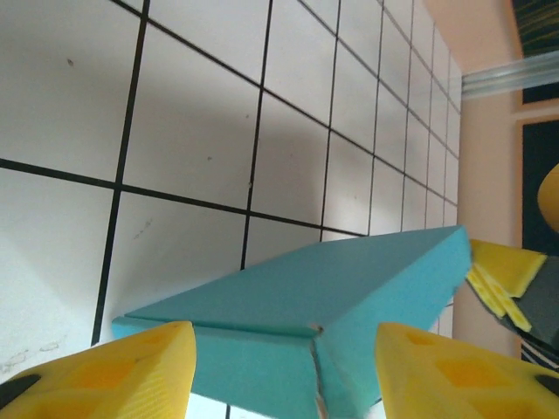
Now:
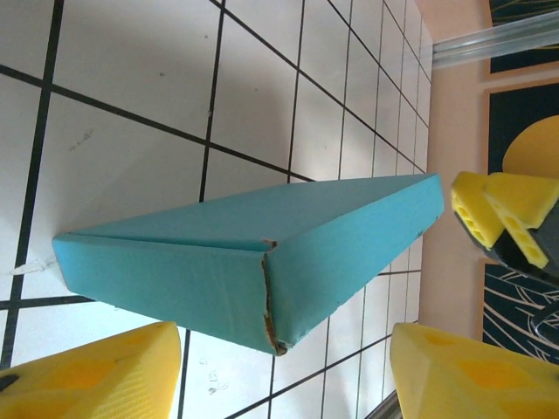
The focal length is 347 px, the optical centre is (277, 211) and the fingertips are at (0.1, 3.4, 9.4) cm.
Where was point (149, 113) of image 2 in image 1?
[199, 194]
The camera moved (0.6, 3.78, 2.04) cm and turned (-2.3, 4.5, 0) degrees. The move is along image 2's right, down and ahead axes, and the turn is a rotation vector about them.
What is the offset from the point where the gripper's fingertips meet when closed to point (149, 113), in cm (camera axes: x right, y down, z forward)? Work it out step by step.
Same point in image 1: (199, 194)
Lens distortion: small
Without the rotation = (199, 194) rotated by (2.3, -4.5, 0) degrees = (170, 179)
Parallax in y = 179 - 113 = 66 px
Pixels from centre = 179 - 211 = -32 px
Depth = (focal length × move down - pixels from centre × move ahead) / parallax = (347 × 3.78 - (-32) × 2.04) / 66 = (1311.66 - (-65.28)) / 66 = 1376.94 / 66 = 20.9 cm
Right of the camera = (x - centre x) × depth / focal length = (149 - 277) × 20.9 / 347 = -7.7 cm
Down from the camera = (y - centre y) × depth / focal length = (113 - 211) × 20.9 / 347 = -5.9 cm
Offset = (right, down, depth) - fingertips = (-7.7, -5.9, 20.9) - (0.1, 3.4, 9.4) = (-7.8, -9.3, 11.5) cm
Is that point where the fingertips would close? no
